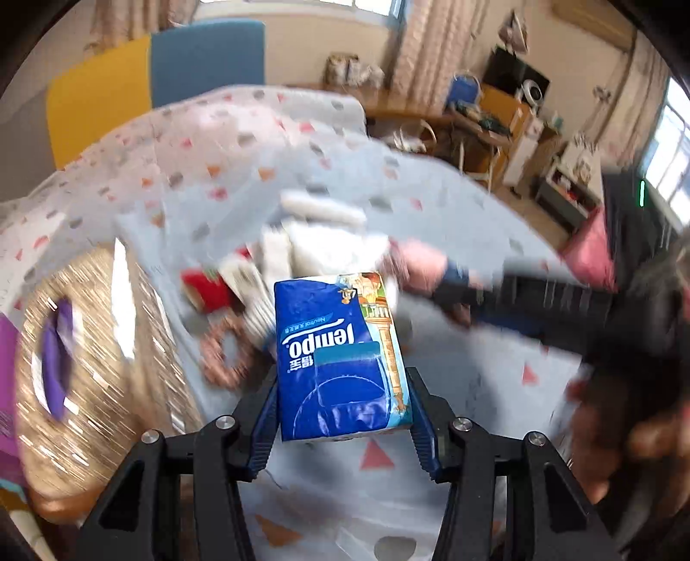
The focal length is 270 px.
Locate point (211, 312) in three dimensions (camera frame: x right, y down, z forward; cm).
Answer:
(-11.8, 1.0, 22.0)

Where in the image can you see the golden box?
(99, 367)

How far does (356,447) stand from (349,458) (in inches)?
0.42

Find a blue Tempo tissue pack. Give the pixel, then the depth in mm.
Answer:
[332, 345], 106 mm

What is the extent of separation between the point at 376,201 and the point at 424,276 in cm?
17.4

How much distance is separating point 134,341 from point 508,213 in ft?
1.93

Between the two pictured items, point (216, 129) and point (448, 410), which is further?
point (216, 129)

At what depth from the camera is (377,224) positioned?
338 millimetres

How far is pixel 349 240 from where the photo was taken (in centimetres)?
24.6

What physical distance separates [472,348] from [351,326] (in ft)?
0.62

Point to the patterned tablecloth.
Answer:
(409, 496)

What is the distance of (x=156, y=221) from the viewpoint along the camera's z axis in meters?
0.28

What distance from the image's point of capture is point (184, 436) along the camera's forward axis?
0.227 feet

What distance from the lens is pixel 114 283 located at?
0.12m

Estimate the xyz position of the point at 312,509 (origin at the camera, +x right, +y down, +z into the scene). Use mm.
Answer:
(-21, 146, 144)

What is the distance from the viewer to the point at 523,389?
220 mm

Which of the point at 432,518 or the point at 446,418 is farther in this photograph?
the point at 432,518

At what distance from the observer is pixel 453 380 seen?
22.1 cm

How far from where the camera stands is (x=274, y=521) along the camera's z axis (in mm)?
134

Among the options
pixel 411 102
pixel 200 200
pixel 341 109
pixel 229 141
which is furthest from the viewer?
pixel 411 102
